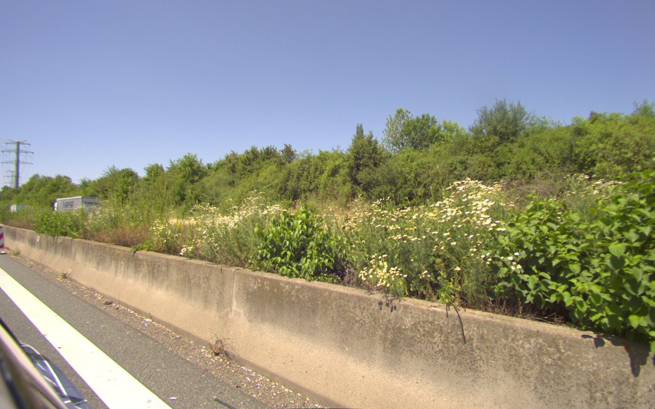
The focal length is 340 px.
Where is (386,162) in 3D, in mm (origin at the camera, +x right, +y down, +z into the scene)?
(6203, -3854, 33102)

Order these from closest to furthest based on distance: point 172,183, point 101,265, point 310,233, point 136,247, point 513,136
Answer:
point 310,233
point 136,247
point 101,265
point 513,136
point 172,183

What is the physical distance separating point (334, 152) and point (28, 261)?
1281 inches

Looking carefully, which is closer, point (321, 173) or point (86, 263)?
point (86, 263)

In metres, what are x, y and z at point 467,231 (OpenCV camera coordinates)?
(1.17, 0.22, 2.73)

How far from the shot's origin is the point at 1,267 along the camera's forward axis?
30.1 feet

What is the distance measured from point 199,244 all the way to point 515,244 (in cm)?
474

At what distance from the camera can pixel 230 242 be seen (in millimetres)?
4899

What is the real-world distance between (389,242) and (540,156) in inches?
976

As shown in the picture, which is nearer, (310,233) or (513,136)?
(310,233)

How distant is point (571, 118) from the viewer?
923 inches

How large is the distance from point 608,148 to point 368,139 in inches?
732

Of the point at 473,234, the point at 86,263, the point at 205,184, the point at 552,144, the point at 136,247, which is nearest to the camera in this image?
the point at 473,234

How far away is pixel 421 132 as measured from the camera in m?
42.2

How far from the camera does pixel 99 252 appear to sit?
258 inches

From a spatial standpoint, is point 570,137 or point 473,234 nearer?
point 473,234

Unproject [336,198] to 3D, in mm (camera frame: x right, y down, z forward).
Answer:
(1397, -494, 34950)

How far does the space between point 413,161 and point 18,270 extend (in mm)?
26084

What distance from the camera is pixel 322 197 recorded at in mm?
35499

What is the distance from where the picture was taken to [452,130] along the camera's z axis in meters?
37.2

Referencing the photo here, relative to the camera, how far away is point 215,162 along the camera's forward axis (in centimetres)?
6598

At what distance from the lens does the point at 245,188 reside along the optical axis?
40.2 metres

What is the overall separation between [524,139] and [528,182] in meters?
4.29
